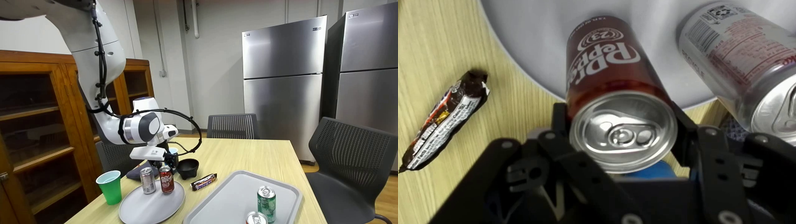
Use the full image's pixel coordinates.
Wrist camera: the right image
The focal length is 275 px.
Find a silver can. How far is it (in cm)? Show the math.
Location: (745, 53)
Endpoints: (728, 110), (775, 24)
Size in the image = √((775 − 728)² + (110 − 24)²) = 98 px
Actual size ≈ 6.0 cm
Distance = focal length × actual size / size in the image = 275 × 6.0 / 98 = 16.8 cm
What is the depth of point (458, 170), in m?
0.319
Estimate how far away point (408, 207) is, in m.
0.353
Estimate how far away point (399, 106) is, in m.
0.273
